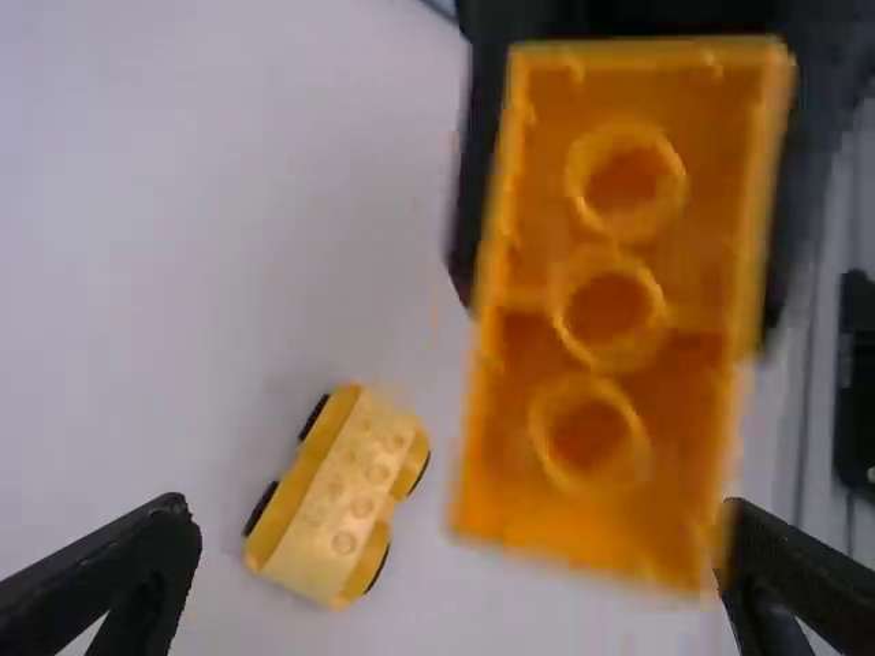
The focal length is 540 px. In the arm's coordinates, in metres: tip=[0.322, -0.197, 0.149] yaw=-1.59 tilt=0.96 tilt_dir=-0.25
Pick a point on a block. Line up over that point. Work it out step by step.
Block: at (602, 330)
Where the gripper would land: (451, 526)
Gap right in the image ≈ 0.008 m
Gap up in the image ≈ 0.020 m
Image right, in the arm's axes = (cos(yaw), sin(yaw)) = (cos(-1.59), sin(-1.59)) = (-0.019, -1.000)
Image up, in the arm's axes = (-sin(yaw), cos(yaw)) = (1.000, -0.019)
Move = gap right · image right + gap up · image up = 0.008 · (-0.019, -1.000) + 0.020 · (1.000, -0.019) = (0.020, -0.008) m
Goal = tip + move = (0.322, -0.197) + (0.020, -0.008) = (0.342, -0.205) m
Distance to move = √(0.020² + (-0.008)²) = 0.022 m
Already lined up (within 0.02 m)? 0.022 ≥ 0.02, so no
